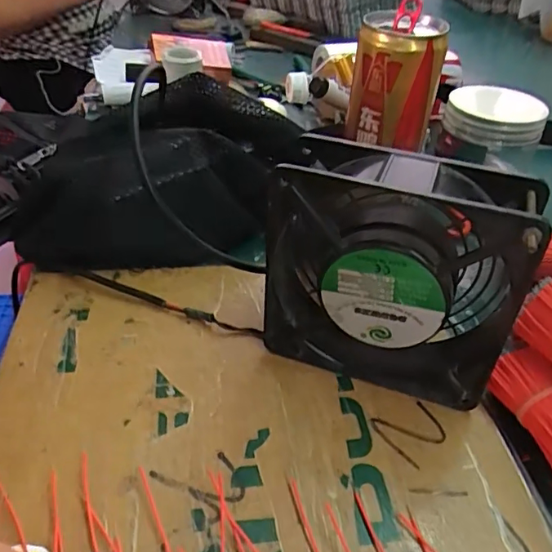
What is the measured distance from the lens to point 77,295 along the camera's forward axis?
0.337m

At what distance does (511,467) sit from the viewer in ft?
0.845

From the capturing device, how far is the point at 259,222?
0.387m

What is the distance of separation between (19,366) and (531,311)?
274 millimetres

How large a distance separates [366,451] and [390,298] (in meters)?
0.077

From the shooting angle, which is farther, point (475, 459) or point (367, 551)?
point (475, 459)

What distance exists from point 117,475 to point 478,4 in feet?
3.563

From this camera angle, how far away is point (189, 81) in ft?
1.340

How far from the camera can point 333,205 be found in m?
0.244

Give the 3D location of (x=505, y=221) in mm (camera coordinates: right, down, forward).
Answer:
(94, -22, 218)

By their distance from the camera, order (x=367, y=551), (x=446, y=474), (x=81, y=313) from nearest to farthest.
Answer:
(x=367, y=551)
(x=446, y=474)
(x=81, y=313)

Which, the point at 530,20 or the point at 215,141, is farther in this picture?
the point at 530,20

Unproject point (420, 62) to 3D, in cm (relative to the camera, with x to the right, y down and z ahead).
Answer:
(9.0, -13.4, 33.2)

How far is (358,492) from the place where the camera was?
245 mm

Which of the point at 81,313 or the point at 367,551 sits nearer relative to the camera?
the point at 367,551

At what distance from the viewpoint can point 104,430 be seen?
0.264 meters

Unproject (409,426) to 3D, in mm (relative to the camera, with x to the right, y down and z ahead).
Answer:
(69, 78, 274)

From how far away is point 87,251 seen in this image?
0.371 metres

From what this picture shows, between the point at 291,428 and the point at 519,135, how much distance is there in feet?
1.089

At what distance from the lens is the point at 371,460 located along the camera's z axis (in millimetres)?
258

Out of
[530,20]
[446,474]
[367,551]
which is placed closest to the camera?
[367,551]

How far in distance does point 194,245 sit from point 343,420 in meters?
0.160

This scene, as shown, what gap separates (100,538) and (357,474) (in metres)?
0.117
